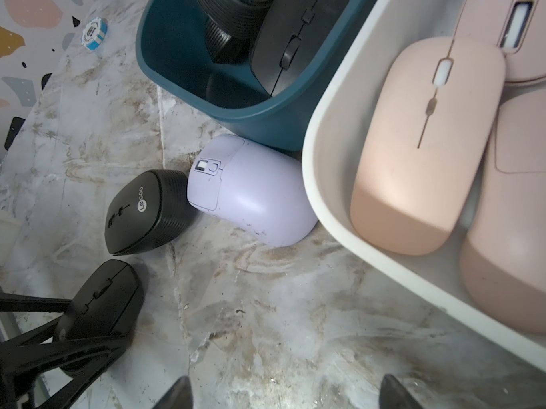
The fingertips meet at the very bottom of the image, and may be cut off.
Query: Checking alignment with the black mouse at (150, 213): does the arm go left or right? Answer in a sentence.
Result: The lateral correction needed for the black mouse at (150, 213) is to the left.
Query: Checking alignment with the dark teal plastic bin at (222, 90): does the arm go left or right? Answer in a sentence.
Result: The lateral correction needed for the dark teal plastic bin at (222, 90) is to the left.
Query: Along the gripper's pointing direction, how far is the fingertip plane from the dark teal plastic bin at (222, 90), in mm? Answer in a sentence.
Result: Along the gripper's pointing direction, the dark teal plastic bin at (222, 90) lies ahead of the fingertips by 206 mm.
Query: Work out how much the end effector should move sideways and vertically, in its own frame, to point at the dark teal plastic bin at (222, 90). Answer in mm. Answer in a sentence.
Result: Move the gripper 60 mm to the left and 91 mm up.
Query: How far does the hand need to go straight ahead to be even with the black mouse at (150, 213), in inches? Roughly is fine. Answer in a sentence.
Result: Depth-wise, along the approach, the black mouse at (150, 213) lies in front of the fingers by 5 in.
